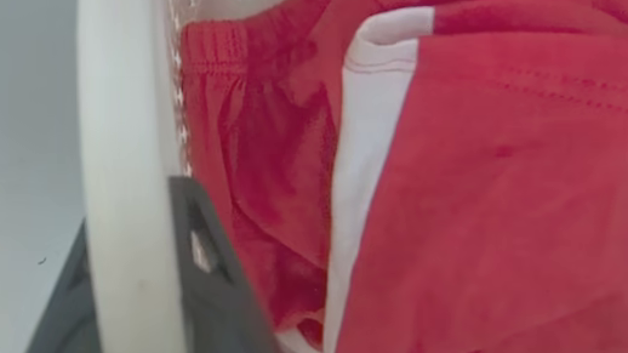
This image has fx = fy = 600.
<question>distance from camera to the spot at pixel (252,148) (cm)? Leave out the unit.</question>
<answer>19.8</answer>
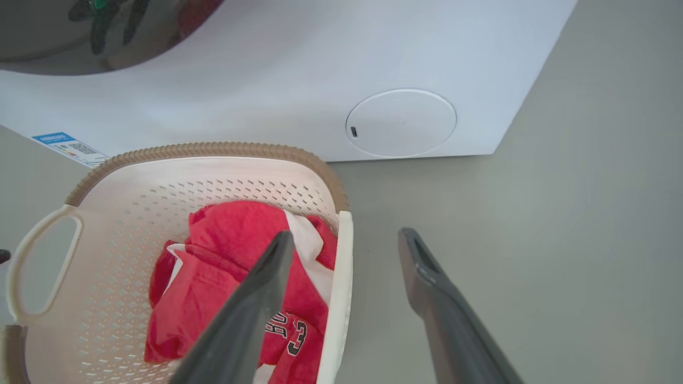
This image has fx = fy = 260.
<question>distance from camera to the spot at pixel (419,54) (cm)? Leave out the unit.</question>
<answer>21.5</answer>
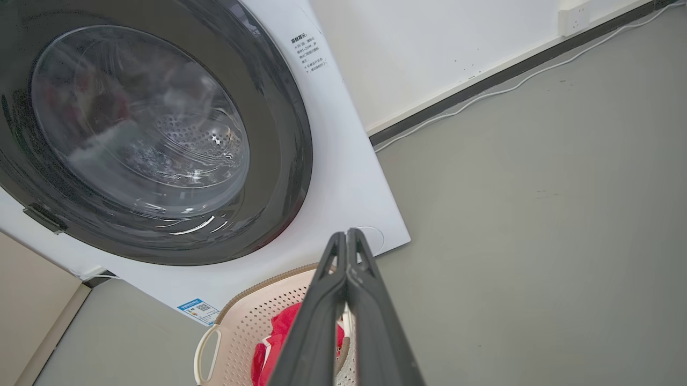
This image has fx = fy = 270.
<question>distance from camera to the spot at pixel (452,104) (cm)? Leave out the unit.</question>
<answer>89.7</answer>
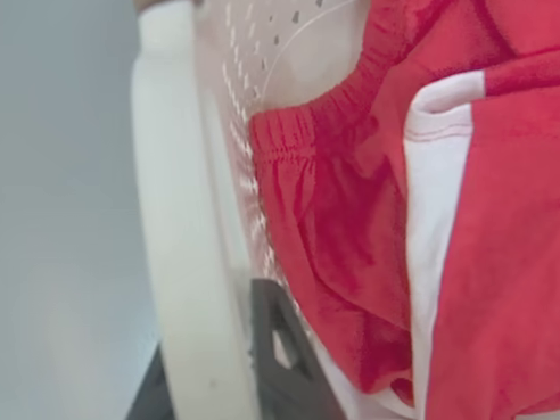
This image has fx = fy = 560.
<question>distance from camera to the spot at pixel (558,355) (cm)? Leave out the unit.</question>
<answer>16.2</answer>
